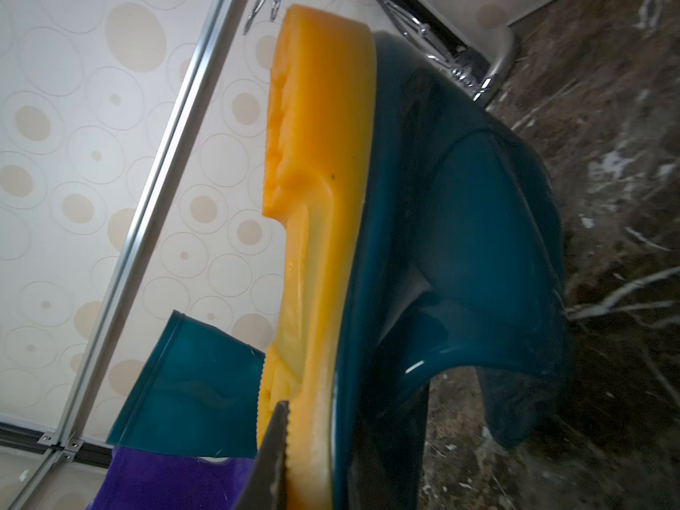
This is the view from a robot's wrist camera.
Quick one: depth of point (x=192, y=189), in centimeters? Number only.
60.0
Need depth of point (x=336, y=227) from the camera. Measure in centimeters. Number only.
6.9
Where along the depth axis is point (x=303, y=131), counting from the camera, in centimeters? Number only.
7.0
